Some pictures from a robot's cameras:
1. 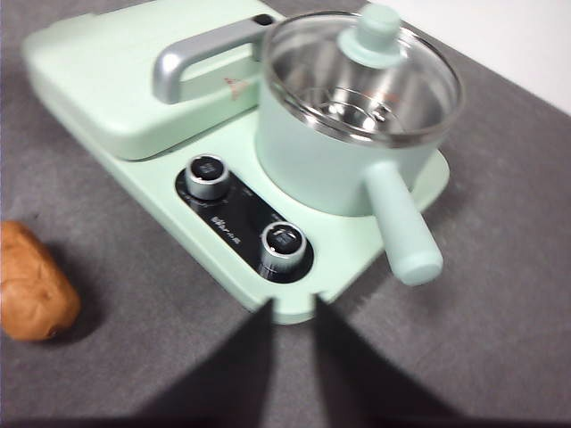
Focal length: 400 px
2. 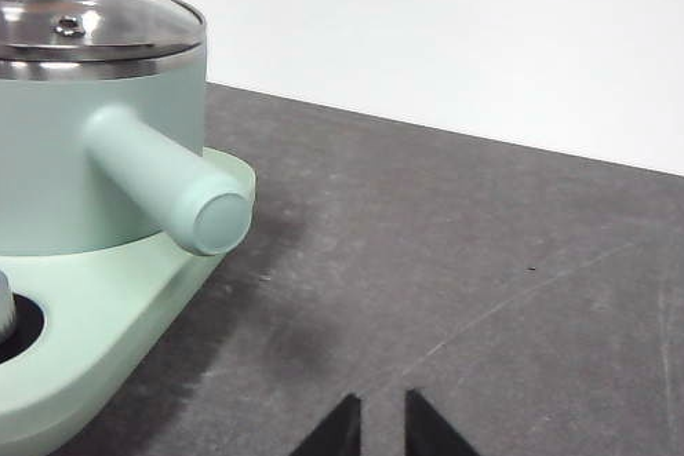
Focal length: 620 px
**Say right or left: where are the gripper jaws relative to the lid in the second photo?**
right

